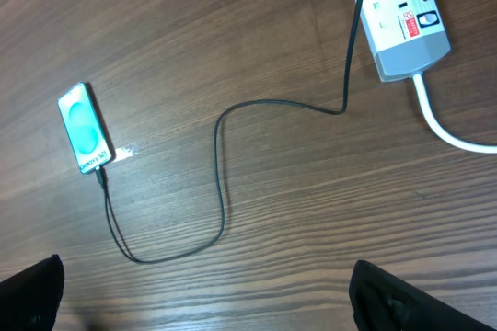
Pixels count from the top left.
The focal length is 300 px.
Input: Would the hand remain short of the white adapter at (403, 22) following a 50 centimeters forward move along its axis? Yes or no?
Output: no
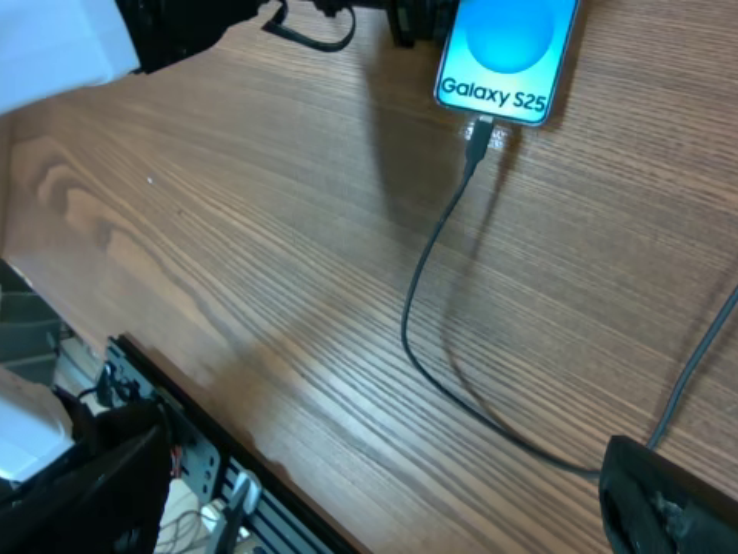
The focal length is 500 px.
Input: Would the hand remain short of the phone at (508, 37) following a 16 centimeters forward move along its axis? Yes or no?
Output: yes
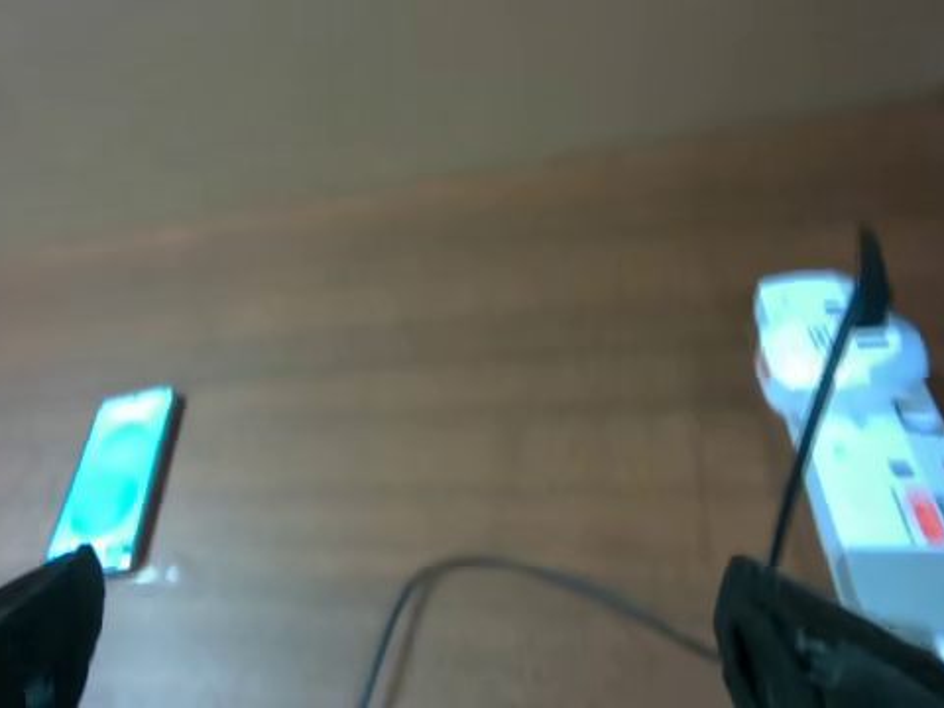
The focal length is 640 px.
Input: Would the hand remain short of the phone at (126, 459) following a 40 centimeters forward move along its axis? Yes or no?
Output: no
